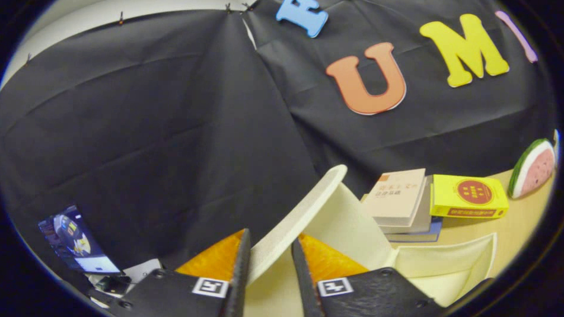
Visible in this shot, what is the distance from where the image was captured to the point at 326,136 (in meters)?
0.894

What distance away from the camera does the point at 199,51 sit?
76.8 centimetres

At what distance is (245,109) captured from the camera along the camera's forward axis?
0.848 metres

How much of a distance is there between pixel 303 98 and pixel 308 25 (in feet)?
1.529

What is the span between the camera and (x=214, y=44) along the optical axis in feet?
2.675

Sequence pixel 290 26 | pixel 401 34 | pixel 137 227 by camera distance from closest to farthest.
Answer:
1. pixel 401 34
2. pixel 137 227
3. pixel 290 26

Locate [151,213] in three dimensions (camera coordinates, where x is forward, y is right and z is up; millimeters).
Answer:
(619, -531, -274)

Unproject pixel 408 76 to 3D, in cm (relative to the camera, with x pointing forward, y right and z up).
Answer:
(56.0, 50.8, 35.9)

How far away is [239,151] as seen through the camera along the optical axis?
0.813 metres

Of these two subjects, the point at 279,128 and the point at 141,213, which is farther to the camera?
the point at 279,128

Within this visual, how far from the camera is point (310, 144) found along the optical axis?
0.959 m

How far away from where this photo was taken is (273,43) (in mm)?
895

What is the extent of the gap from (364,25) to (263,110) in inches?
26.67

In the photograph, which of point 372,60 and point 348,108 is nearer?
point 372,60

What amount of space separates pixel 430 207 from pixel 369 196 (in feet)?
0.683

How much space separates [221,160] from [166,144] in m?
0.251

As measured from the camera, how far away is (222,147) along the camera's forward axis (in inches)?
31.06

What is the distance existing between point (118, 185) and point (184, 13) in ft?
3.802

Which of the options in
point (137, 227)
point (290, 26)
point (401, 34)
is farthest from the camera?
point (290, 26)

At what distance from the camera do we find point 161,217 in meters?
0.638

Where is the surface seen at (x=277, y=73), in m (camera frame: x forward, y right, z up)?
(0.926, -0.020, 0.516)

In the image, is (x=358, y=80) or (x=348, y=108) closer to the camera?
(x=358, y=80)

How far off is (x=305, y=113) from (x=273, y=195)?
0.482m
